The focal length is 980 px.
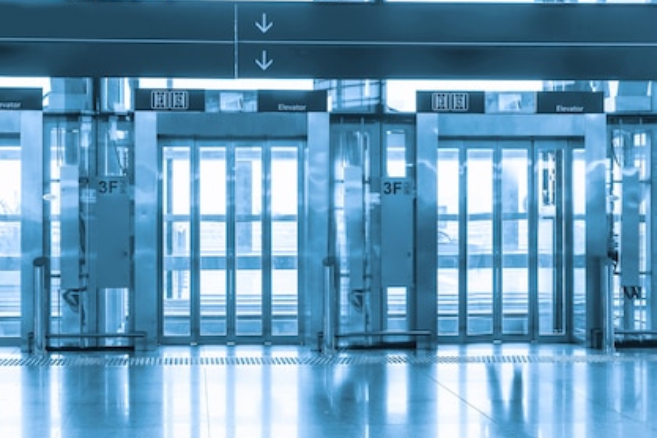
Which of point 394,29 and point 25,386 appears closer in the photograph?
point 25,386

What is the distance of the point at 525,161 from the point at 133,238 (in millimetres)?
4232

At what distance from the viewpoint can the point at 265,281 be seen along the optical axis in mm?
10149

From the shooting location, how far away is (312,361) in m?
8.79

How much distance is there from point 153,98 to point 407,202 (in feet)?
8.80

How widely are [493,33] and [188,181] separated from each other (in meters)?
3.41

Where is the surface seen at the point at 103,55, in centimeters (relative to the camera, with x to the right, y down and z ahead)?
(-211, -153, 905)

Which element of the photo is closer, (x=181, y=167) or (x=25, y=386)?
(x=25, y=386)

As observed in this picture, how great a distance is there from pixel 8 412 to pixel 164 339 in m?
3.72

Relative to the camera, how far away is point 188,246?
10.1 m

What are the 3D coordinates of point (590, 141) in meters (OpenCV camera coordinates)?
(2.64, -0.79, 10.09)

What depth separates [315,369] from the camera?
8.32 m

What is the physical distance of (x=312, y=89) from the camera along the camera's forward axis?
9.68m

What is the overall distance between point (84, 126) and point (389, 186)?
10.1 feet

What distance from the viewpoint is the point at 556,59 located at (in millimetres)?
9493

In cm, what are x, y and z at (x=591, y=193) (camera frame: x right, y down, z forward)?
(266, -26, 1011)

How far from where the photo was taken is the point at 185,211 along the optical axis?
1013 centimetres

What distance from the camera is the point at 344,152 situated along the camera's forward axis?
9893 mm

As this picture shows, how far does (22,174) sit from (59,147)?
1.46 ft

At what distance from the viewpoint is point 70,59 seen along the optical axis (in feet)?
29.6
